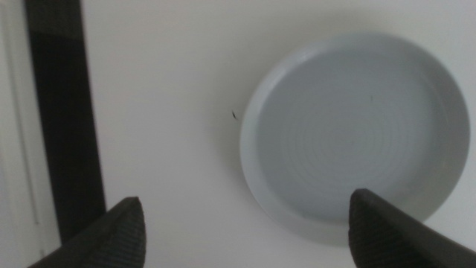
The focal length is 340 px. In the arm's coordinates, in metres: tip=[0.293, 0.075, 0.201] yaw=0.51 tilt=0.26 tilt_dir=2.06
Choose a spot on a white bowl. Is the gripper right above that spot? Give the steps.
White bowl: pixel (355, 123)
Going straight down, the gripper lands at: (242, 149)
Offset right in the picture ≈ 0.096 m
Offset up in the picture ≈ 0.018 m
Picture right, in the arm's axes = (cos(yaw), sin(yaw)) = (cos(0.51), sin(0.51)) = (0.873, 0.488)
Picture up, in the arm's axes = (-sin(yaw), cos(yaw)) = (-0.488, 0.873)
Move = offset right × picture right + offset up × picture up = 0.096 × (0.873, 0.488) + 0.018 × (-0.488, 0.873) = (0.075, 0.063) m
Goal = tip + move = (0.293, 0.075) + (0.075, 0.063) = (0.368, 0.138) m
Distance to move = √(0.075² + 0.063²) = 0.098 m
Lined up (within 0.02 m)? 0.098 ≥ 0.02, so no
